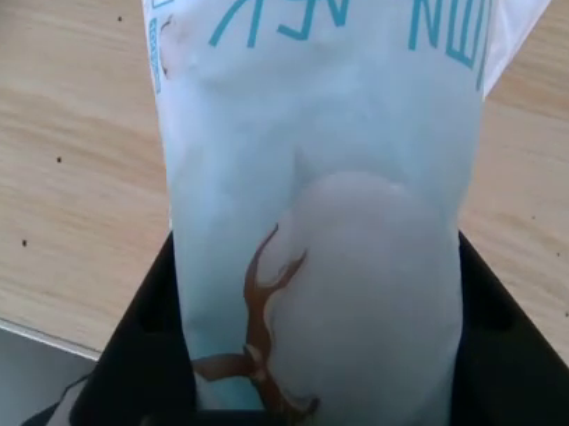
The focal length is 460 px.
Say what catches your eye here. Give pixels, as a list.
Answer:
- pack (319, 172)

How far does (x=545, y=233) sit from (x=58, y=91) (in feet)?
0.95

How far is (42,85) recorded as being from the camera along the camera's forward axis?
0.27 meters

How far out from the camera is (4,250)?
9.93 inches

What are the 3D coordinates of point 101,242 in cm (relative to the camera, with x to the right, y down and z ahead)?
(-10.2, 1.7, 25.3)

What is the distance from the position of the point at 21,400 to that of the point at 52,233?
0.09 metres

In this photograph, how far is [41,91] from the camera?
26.9 centimetres

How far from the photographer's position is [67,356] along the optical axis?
9.56 inches

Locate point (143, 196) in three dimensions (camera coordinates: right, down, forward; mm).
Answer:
(-79, -9, 257)

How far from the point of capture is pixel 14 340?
245mm

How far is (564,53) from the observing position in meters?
0.27

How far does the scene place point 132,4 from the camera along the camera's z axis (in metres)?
0.28

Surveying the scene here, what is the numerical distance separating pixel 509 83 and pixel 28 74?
28.4 centimetres

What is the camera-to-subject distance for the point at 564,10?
274 mm
